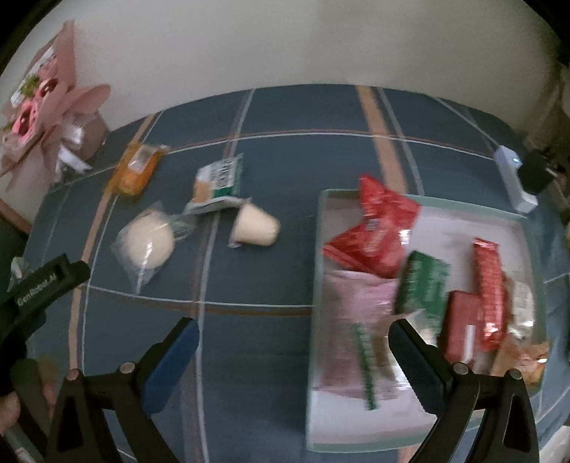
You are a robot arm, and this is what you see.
Find the distance between the point at 360,319 and the camera. (in millimetres)
150
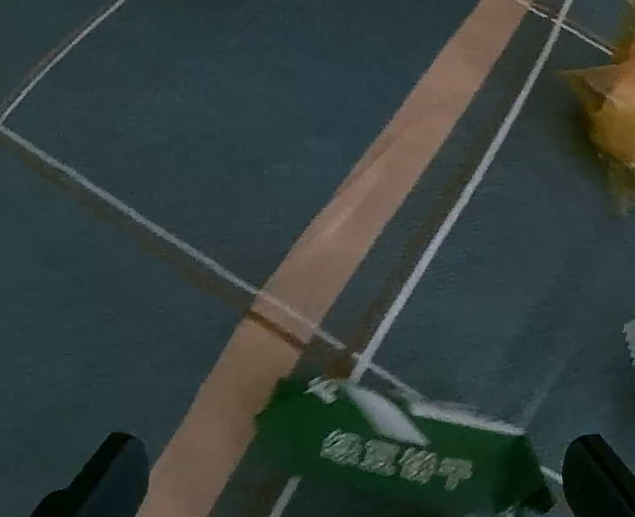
Find the distance between the point at 414,498 and the camera. (in millimetres)
117
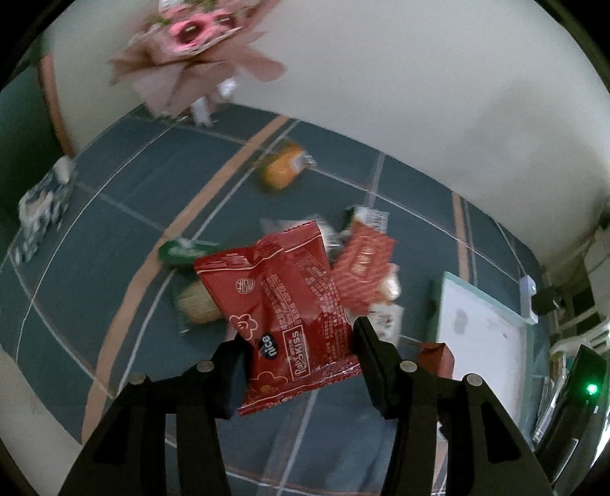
Find the distance between the point at 480,146 and the camera. (in millimetres)
351
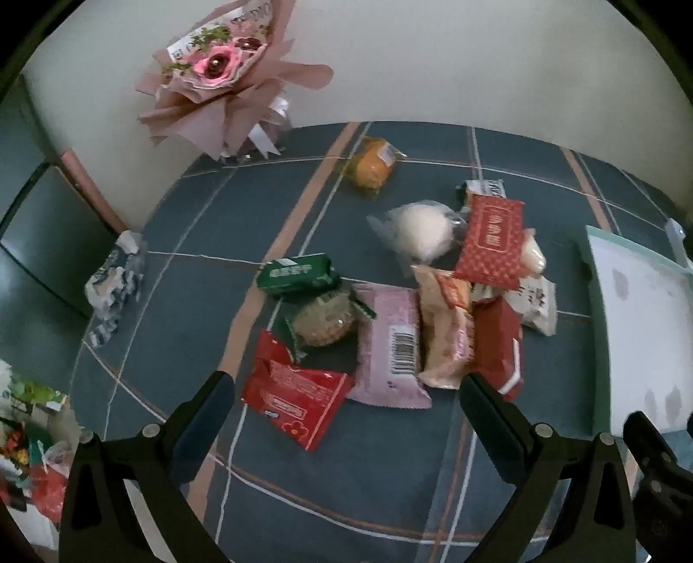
Find the distance between the point at 199,232 and the camera. (in millimetres)
369
